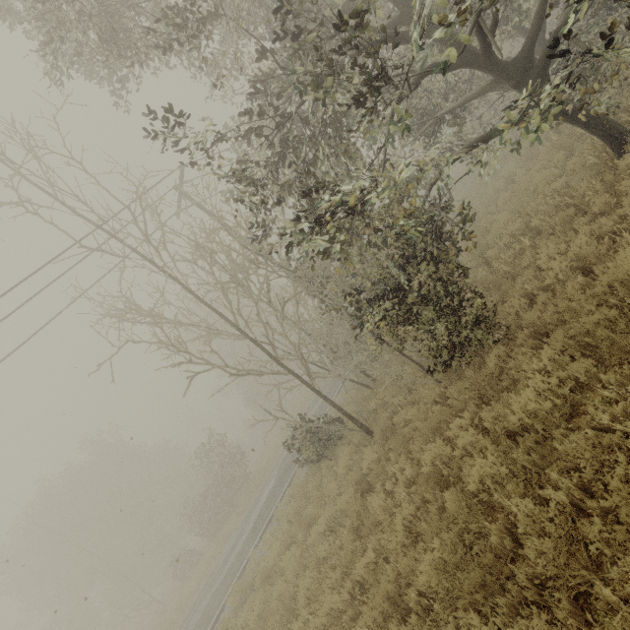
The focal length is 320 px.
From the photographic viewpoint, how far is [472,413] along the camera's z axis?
6051 millimetres

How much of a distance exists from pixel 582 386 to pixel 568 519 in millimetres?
1950

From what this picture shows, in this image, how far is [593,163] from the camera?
7.90 m

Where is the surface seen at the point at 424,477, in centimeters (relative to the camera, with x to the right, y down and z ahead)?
(202, 299, 579)

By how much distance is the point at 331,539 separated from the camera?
772 cm

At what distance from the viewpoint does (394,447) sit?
25.0ft

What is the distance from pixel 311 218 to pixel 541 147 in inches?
418

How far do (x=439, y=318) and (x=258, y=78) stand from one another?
7.49 meters

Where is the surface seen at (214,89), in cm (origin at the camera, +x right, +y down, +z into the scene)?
(-206, -461, 643)

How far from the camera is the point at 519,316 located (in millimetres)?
6723

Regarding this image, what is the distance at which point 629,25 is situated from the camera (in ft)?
11.7

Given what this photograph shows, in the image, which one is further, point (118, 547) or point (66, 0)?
point (118, 547)

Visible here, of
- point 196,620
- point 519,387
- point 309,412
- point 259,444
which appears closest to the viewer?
point 519,387

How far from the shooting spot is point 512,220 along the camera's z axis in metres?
9.41

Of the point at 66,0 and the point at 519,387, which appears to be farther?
the point at 66,0

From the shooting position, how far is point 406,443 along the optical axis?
745cm

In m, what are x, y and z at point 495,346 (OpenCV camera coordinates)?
(3.50, 0.62, 6.11)

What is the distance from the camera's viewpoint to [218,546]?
70.6ft

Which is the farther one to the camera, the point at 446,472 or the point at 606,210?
the point at 606,210

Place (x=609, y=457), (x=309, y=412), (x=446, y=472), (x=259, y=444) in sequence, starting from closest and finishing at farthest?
(x=609, y=457) → (x=446, y=472) → (x=309, y=412) → (x=259, y=444)

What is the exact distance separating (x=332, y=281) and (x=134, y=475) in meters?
34.5
